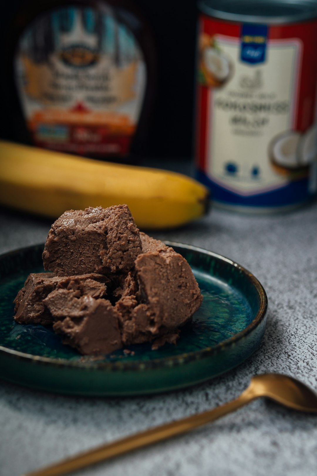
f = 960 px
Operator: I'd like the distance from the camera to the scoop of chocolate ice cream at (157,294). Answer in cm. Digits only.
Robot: 44.8
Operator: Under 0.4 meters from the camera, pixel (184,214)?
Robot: No.
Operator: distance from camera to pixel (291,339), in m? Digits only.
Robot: 0.485
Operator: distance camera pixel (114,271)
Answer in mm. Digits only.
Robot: 470
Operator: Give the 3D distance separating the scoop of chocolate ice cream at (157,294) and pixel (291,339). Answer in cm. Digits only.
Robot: 8.1
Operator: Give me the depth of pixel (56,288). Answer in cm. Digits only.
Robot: 46.2
